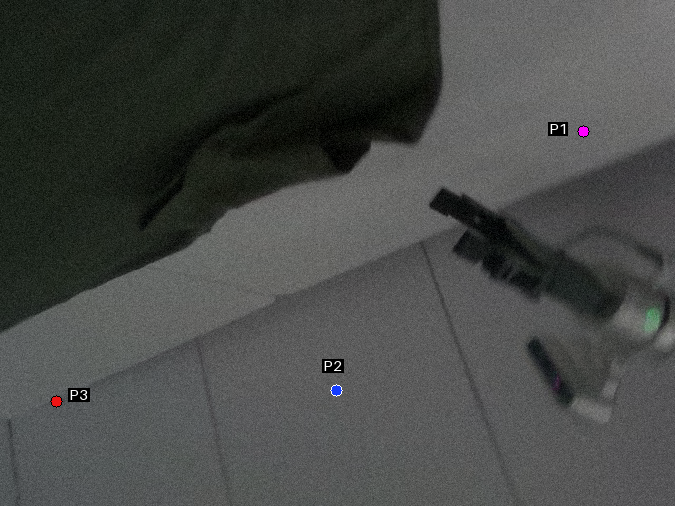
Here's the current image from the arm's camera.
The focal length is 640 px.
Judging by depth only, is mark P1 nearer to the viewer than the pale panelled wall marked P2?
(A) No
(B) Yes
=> (B) Yes
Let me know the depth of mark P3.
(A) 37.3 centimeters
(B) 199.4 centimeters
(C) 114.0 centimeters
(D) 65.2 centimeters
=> (C) 114.0 centimeters
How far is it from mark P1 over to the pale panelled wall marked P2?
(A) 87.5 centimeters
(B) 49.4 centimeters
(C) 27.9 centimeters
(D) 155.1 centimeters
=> (B) 49.4 centimeters
